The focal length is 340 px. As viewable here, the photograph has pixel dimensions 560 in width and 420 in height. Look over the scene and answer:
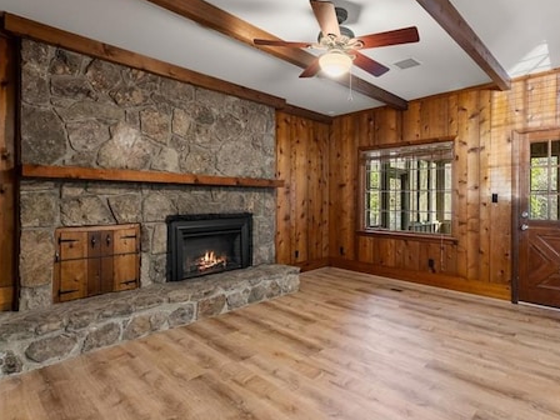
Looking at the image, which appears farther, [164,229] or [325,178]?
[325,178]

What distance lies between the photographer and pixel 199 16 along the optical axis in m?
2.54

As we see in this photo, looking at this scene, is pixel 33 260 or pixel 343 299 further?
pixel 343 299

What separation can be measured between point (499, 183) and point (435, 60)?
1.72 m

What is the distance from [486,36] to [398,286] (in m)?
3.16

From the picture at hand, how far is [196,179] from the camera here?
4019 millimetres

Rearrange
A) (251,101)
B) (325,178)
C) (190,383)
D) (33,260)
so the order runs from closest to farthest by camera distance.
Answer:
(190,383) → (33,260) → (251,101) → (325,178)

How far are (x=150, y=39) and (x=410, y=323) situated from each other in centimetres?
362

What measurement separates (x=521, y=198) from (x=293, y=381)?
332 centimetres

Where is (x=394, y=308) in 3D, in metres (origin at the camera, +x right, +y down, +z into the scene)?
(1.28, 1.08, 3.68)

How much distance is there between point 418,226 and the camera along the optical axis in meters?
4.96

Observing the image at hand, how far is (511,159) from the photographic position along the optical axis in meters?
3.76

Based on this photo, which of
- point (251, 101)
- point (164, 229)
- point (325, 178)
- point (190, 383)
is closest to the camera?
point (190, 383)

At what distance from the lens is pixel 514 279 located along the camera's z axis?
375 cm

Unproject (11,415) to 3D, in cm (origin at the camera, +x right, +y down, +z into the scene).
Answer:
(-148, 115, 215)

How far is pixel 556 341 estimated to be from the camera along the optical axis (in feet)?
8.85

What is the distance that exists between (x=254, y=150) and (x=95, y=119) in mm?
1903

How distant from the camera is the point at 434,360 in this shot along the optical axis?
2.47m

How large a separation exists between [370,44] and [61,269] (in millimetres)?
3245

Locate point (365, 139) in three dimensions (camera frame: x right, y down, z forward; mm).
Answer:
(1417, -1159, 5395)

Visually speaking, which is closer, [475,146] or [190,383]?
[190,383]

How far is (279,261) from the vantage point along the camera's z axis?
17.4 ft

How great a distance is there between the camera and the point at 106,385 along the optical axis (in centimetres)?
241
